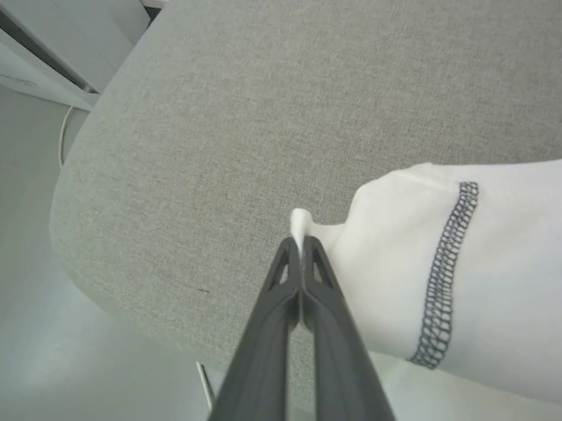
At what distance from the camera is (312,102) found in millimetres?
186

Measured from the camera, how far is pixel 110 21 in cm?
66.3

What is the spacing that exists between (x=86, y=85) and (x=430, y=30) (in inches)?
28.70

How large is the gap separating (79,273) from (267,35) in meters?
0.23

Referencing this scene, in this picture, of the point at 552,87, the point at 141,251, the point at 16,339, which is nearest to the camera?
the point at 552,87

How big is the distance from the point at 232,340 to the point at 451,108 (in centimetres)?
19.1

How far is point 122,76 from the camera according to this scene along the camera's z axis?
0.820 feet

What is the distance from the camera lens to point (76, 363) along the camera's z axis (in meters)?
0.58

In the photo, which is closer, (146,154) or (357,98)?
(357,98)

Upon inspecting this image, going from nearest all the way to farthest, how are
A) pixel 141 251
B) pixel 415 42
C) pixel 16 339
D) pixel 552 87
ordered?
pixel 552 87 → pixel 415 42 → pixel 141 251 → pixel 16 339

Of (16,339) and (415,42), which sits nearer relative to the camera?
(415,42)

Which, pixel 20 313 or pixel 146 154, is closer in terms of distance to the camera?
pixel 146 154

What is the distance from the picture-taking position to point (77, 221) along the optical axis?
23.4 centimetres

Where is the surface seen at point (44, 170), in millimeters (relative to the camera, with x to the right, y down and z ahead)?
(-590, -101, 756)

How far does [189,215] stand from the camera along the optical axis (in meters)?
0.20

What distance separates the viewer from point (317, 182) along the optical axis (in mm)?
173

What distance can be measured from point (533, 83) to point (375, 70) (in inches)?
3.70

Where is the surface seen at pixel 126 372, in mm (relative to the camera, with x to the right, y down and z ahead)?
(-280, 294, 548)

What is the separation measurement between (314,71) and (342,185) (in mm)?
85

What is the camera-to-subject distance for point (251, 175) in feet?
0.62

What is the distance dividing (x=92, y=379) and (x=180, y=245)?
548 millimetres

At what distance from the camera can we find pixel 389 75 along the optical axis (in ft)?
0.57

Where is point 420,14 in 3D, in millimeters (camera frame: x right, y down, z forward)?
(97, -138, 184)
